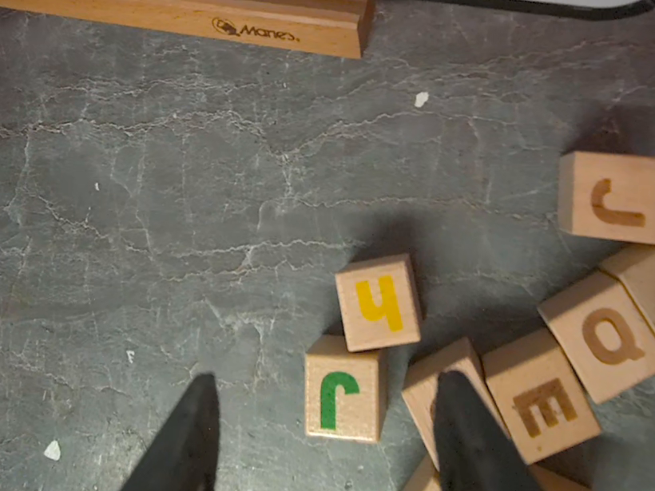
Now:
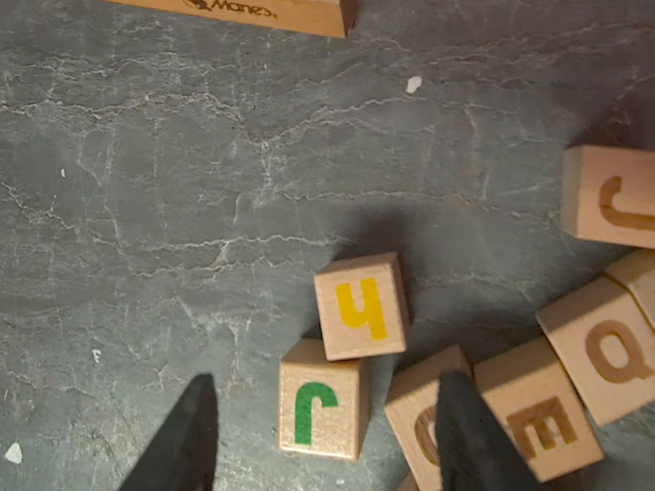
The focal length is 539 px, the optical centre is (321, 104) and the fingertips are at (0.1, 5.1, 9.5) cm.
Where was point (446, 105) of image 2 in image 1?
[451, 118]
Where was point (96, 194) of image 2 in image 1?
[128, 205]
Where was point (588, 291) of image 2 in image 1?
[584, 284]
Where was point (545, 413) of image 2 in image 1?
[547, 393]
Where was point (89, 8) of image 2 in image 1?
[120, 34]
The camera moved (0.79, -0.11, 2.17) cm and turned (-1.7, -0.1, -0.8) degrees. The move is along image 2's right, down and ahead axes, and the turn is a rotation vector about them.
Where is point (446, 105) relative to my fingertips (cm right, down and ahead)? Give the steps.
Match in image 1: (451, 118)
Lens distortion: small
Corrected for the turn = (451, 118) rotated by (1.7, 0.1, 0.8) degrees = (452, 104)
Shift in x = 452 − 446 = 6 px, too small to triangulate
Estimated depth ≈ 22.2 cm
Right of the camera = (x − centre x) × depth / focal length = (446 − 321) × 22.2 / 539 = 5.1 cm
Down from the camera = (y − centre y) × depth / focal length = (105 − 104) × 22.2 / 539 = 0.0 cm
Offset = (right, down, depth) − fingertips = (5.1, 0.0, 22.2) − (0.1, 5.1, 9.5) = (5.0, -5.1, 12.7) cm
Would the fingertips close on that exact spot? no
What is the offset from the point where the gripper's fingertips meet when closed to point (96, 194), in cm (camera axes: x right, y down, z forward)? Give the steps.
Match in image 1: (128, 205)
Lens distortion: small
Corrected for the turn = (128, 205) rotated by (1.7, 0.1, 0.8) degrees = (129, 186)
Shift in x = 129 − 96 = 33 px
Pixels from centre = 129 − 321 = -192 px
Depth = (focal length × move right − pixels from centre × move ahead) / shift = (539 × 0.79 − (-192) × 2.17) / 33 = (425.81 − (-416.64)) / 33 = 842.45 / 33 = 25.5 cm
Right of the camera ≈ -10.7 cm
Down from the camera ≈ 4.0 cm
Offset = (right, down, depth) − fingertips = (-10.7, 4.0, 25.5) − (0.1, 5.1, 9.5) = (-10.8, -1.1, 16.0) cm
Would the fingertips close on that exact spot? no
